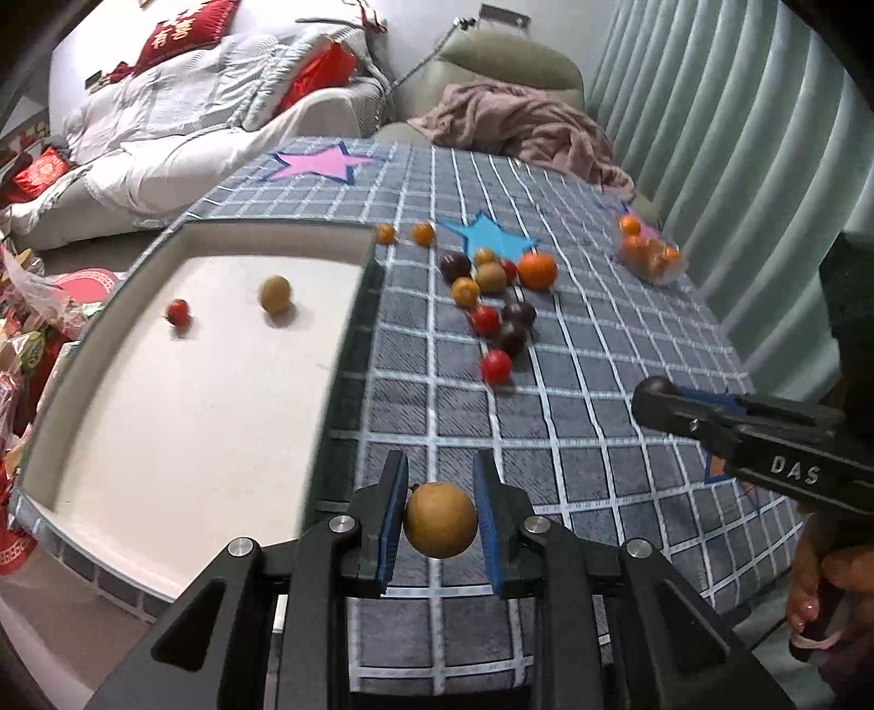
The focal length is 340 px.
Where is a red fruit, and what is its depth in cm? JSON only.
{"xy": [496, 366], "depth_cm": 21.8}
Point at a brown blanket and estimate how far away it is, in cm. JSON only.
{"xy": [492, 117], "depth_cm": 77.9}
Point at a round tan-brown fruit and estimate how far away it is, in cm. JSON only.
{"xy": [441, 514], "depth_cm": 9.7}
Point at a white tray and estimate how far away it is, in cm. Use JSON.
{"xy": [171, 447], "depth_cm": 14.8}
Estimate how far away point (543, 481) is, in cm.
18.9
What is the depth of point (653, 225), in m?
0.87
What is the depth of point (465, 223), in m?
0.37
